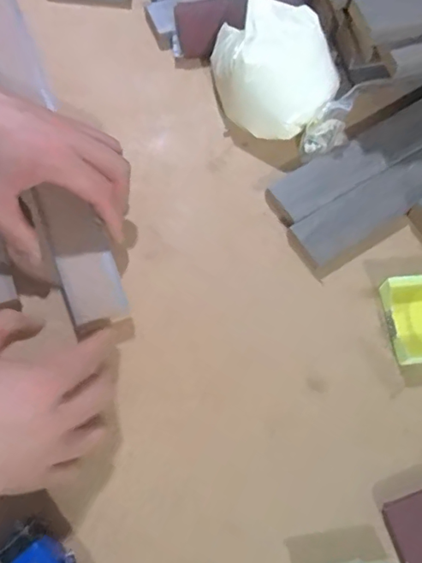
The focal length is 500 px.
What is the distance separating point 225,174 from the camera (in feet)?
1.442

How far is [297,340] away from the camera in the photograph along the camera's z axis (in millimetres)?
386

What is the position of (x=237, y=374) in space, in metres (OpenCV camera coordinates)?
(0.020, 0.070, 0.372)

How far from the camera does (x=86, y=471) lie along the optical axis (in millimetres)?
327

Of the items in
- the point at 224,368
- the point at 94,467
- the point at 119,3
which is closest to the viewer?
the point at 94,467

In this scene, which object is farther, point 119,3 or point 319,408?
point 119,3

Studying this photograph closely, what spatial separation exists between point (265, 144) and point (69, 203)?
0.181 meters

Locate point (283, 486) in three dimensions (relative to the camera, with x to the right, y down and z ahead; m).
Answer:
(0.051, 0.143, 0.342)

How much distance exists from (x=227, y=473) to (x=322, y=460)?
0.224ft

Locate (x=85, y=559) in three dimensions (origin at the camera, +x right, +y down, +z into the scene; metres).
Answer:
(-0.081, 0.180, 0.313)

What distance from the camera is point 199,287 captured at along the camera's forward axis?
403 mm

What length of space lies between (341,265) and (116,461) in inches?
9.06

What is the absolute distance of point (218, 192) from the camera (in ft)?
1.421

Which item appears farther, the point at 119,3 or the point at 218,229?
the point at 119,3

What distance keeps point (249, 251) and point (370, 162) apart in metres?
0.133

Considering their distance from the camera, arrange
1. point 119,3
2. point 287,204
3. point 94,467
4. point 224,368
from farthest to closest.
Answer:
point 119,3 → point 287,204 → point 224,368 → point 94,467

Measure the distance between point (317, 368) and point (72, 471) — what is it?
190 millimetres

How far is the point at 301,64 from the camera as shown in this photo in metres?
0.425

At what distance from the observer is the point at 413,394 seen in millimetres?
373

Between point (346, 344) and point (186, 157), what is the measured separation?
20.9cm

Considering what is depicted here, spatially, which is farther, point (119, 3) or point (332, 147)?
point (119, 3)

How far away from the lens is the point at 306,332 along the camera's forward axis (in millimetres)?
389

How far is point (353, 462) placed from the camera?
349mm
